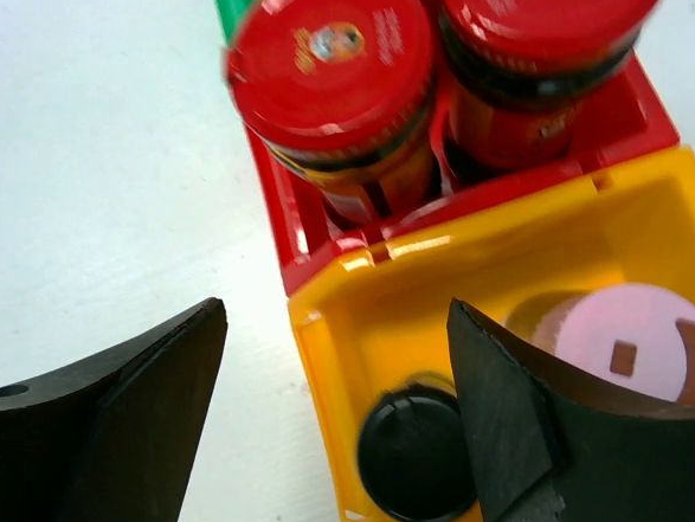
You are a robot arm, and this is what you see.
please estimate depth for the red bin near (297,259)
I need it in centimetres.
23.1 centimetres.

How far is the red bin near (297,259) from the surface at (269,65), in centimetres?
10.6 centimetres.

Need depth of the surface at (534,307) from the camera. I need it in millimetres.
228 millimetres.

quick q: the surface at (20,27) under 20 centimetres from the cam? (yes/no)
No.

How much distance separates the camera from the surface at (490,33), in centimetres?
13.3 centimetres.

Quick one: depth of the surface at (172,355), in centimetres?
11.0 centimetres.

